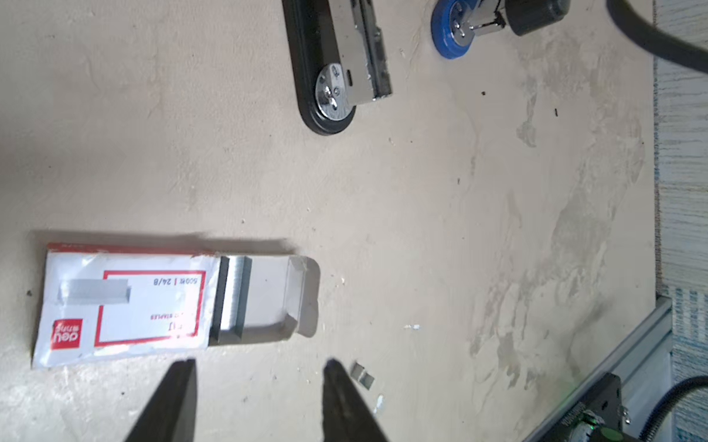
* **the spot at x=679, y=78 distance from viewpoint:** 61.1 cm
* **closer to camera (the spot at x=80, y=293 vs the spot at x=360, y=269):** The spot at x=80, y=293
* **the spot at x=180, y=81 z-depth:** 15.6 cm
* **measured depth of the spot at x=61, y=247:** 12.7 cm
